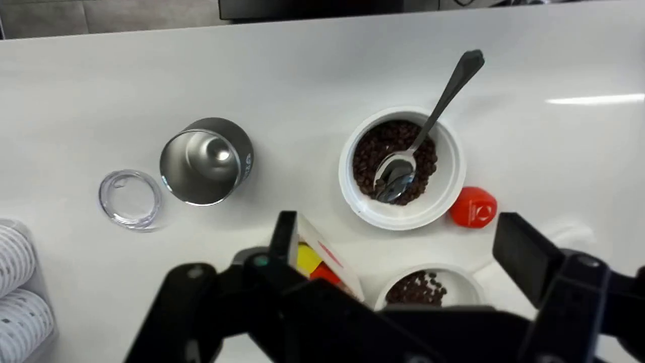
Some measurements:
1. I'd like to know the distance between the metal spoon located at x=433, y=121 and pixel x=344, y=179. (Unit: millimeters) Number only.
123
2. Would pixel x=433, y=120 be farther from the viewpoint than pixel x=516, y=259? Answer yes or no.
yes
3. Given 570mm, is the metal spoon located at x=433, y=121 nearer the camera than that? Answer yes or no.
yes
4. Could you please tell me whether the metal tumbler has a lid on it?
No, the metal tumbler is open with no lid on it.
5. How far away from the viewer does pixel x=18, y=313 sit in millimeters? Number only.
481
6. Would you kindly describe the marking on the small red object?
It has a pale, roughly circular marking on its surface.
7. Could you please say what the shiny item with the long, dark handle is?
A metal spoon
